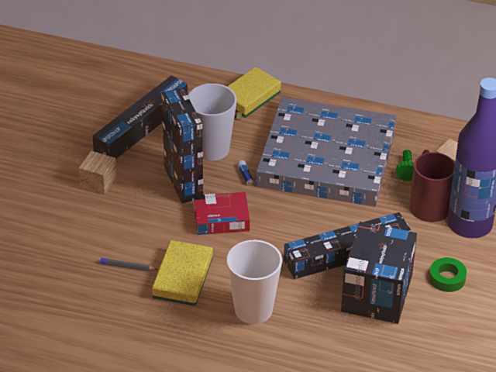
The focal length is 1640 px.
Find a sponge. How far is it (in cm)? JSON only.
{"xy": [182, 273], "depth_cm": 260.8}
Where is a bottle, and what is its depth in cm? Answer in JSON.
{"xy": [476, 170], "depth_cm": 260.1}
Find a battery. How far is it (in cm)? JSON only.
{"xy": [245, 173], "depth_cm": 279.5}
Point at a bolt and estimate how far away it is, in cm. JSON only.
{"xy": [405, 167], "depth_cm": 278.1}
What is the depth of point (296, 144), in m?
2.814
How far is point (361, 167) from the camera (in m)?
2.774
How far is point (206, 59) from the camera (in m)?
4.342
